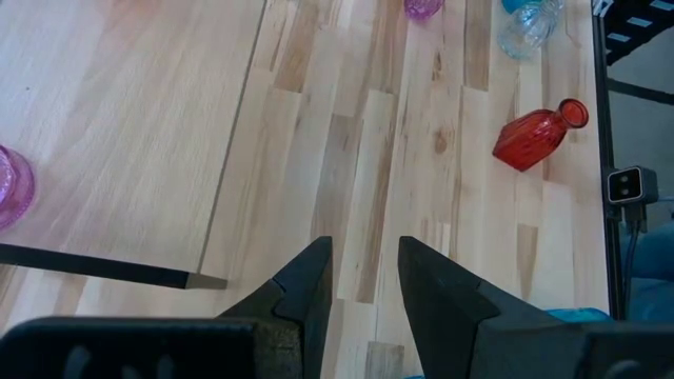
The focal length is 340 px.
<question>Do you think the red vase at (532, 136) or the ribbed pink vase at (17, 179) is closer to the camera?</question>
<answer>the ribbed pink vase</answer>
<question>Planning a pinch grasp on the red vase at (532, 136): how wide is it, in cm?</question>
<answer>5.5 centimetres</answer>
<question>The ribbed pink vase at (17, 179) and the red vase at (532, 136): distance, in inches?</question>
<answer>19.7 inches</answer>
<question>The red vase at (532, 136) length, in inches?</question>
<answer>4.5 inches</answer>
